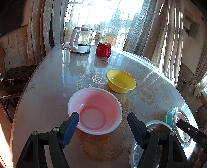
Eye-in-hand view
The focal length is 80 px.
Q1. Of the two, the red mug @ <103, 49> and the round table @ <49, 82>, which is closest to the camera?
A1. round table

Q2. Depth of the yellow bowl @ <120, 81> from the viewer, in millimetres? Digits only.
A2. 338

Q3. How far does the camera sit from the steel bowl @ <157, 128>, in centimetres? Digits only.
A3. 16.2

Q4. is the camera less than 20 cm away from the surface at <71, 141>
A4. yes

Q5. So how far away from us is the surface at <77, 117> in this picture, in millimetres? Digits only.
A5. 105

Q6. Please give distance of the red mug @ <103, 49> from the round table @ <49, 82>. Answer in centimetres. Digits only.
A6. 34.9

